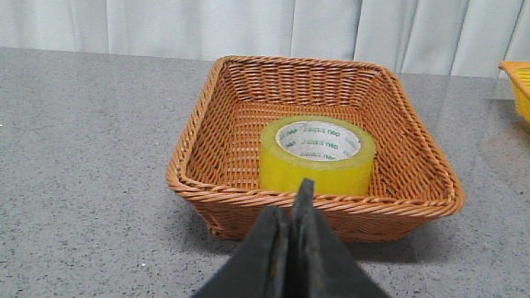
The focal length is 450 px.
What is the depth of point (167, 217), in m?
0.410
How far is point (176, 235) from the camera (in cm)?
39.0
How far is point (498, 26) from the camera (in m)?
0.802
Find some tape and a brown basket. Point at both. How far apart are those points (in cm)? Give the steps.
Tape: pixel (321, 148), depth ≈ 47.8 cm
Brown basket: pixel (250, 92), depth ≈ 63.1 cm
Offset across the image ≈ 11.8 cm
Depth offset = 63.1 - 47.8 = 15.3 cm
Total distance = sqrt(offset across the image^2 + depth offset^2) = sqrt(11.8^2 + 15.3^2) = 19.3 cm
